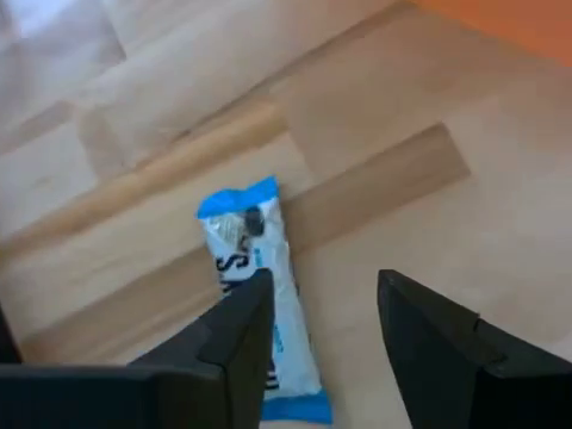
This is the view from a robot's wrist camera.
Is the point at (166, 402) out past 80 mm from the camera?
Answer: no
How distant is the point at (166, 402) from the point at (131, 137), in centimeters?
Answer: 14.8 cm
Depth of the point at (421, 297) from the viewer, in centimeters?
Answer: 8.5 cm
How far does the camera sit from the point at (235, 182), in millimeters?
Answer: 156 mm
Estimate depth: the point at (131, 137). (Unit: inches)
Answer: 6.5 in
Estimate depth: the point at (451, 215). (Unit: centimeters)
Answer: 14.1 cm
